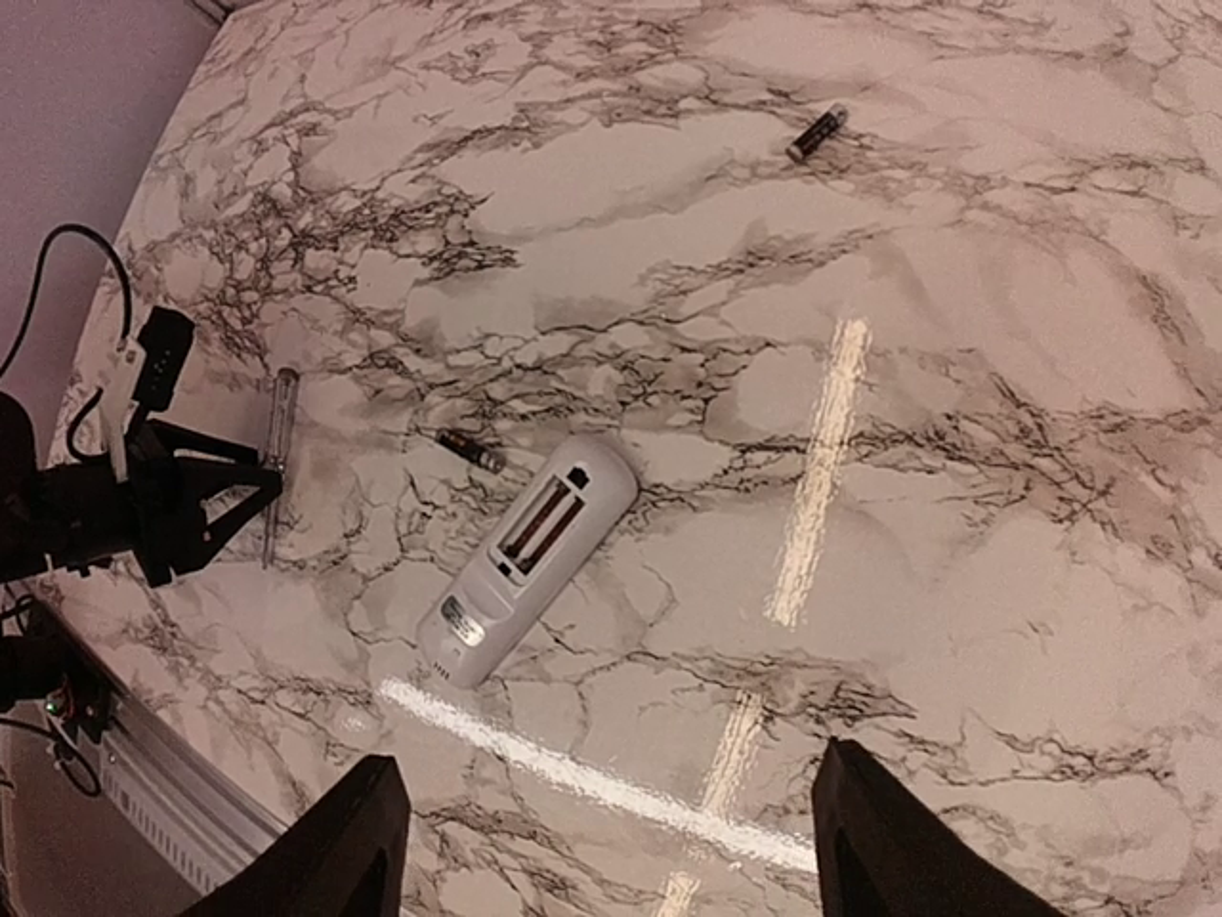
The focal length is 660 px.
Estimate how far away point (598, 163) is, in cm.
35.5
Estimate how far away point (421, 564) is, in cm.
34.9
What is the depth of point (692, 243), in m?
0.326
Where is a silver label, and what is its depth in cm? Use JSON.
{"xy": [468, 631], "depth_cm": 30.8}
